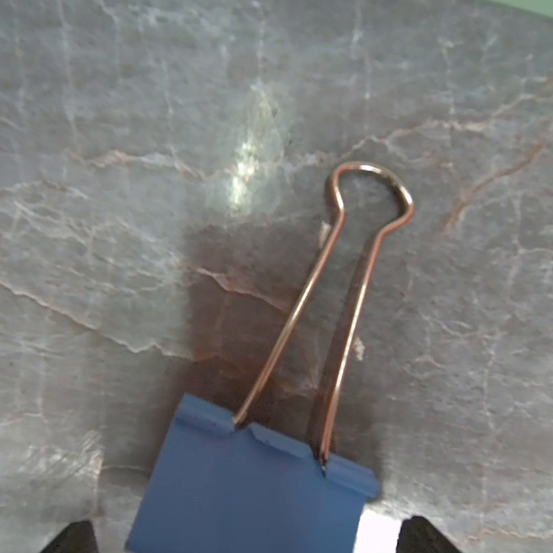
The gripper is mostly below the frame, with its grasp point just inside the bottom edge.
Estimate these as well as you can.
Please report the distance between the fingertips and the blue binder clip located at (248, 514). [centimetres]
1.5 cm from the fingertips.

